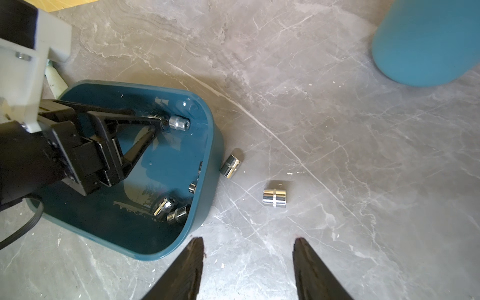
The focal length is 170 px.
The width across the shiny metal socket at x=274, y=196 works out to 1 inch.
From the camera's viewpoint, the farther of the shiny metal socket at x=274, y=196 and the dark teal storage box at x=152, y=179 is the dark teal storage box.
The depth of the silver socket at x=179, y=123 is 9 inches.
